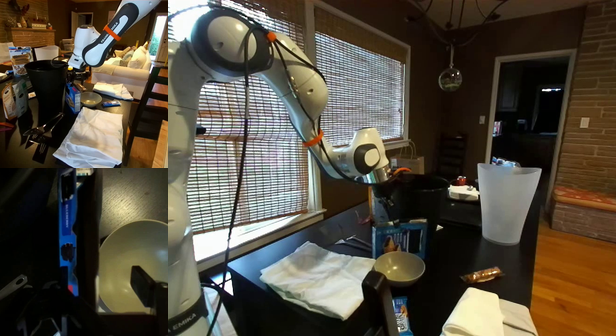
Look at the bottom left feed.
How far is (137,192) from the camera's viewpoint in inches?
13.51

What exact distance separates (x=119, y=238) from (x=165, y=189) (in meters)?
0.15

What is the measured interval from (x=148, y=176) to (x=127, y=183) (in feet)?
0.14

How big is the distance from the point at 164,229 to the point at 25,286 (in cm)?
26.4

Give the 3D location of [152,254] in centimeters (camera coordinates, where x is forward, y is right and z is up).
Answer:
(32.6, 12.4, -0.5)

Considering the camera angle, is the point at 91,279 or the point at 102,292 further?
the point at 102,292

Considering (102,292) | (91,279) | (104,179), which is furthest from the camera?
(104,179)

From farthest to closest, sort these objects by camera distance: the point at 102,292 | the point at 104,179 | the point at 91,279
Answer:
1. the point at 104,179
2. the point at 102,292
3. the point at 91,279

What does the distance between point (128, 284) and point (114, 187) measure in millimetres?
188

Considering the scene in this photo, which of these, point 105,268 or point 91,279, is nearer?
point 91,279

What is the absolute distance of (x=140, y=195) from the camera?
0.34 meters

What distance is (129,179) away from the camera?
0.34 meters

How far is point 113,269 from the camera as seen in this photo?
1.061 ft

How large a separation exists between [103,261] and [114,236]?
0.05 meters

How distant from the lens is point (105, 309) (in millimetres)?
306

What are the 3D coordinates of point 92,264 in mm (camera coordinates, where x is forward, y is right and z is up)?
(165, 8, -12)

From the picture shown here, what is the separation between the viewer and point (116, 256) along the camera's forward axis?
32.1cm

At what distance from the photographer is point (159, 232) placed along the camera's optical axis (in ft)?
0.98

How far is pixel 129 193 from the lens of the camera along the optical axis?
34.1cm

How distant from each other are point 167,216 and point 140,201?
0.06 m

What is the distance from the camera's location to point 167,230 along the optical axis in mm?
292

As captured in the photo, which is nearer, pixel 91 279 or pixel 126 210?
pixel 91 279

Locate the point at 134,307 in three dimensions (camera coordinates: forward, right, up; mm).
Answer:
(307, 88, -97)
